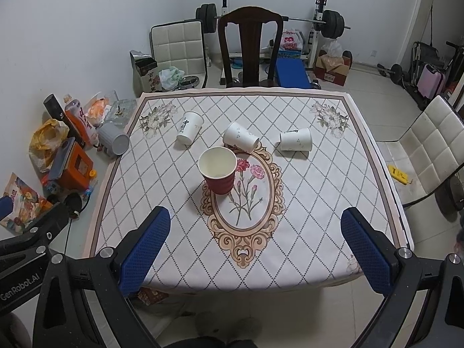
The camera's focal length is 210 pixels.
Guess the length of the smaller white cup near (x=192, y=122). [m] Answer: 0.104 m
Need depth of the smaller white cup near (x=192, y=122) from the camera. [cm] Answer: 61.5 cm
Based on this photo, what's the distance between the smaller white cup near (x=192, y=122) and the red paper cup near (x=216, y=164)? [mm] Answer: 209 mm
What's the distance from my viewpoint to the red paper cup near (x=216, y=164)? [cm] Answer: 47.8 cm
